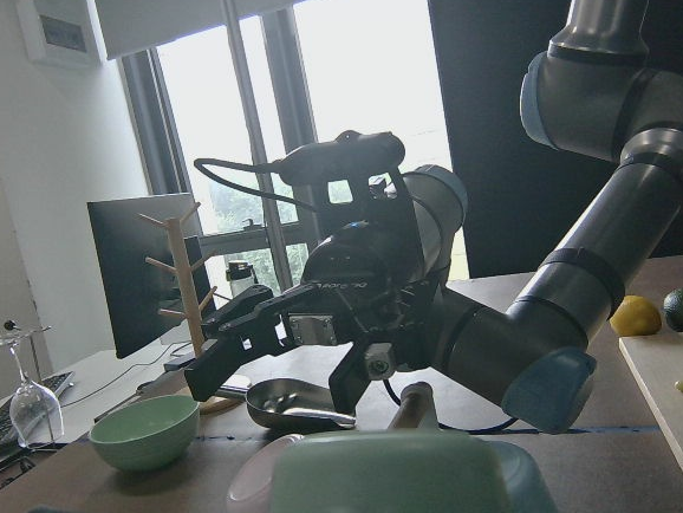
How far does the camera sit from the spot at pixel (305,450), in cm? ~14.4 centimetres
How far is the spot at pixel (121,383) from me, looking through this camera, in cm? ~140.7 centimetres
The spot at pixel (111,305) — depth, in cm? ~110.4 centimetres
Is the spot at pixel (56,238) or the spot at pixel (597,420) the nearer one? The spot at pixel (597,420)
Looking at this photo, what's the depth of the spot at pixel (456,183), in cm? ~51.3 centimetres
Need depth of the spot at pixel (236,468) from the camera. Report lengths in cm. ~63.6 centimetres
